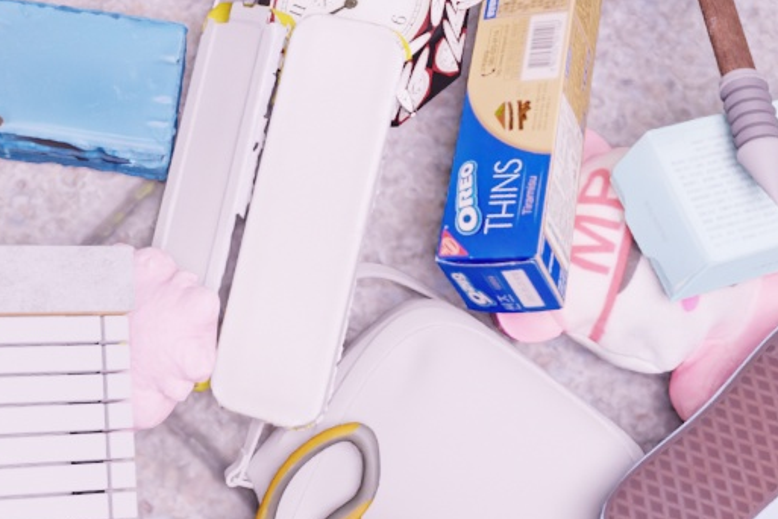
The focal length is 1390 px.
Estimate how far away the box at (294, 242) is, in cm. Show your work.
Edges: (321, 15), (235, 412)
Real size: about 21.0 cm
Size in pixels = sqrt((321 - 235)^2 + (412 - 15)^2) = 406 px
Depth = focal length * real size / size in pixels = 1390 * 21.0 / 406 = 71.9 cm
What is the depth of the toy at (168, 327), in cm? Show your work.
Edges: (161, 249), (146, 430)
Real size: about 9.1 cm
Size in pixels = sqrt((161 - 146)^2 + (430 - 249)^2) = 182 px
Depth = focal length * real size / size in pixels = 1390 * 9.1 / 182 = 69.5 cm
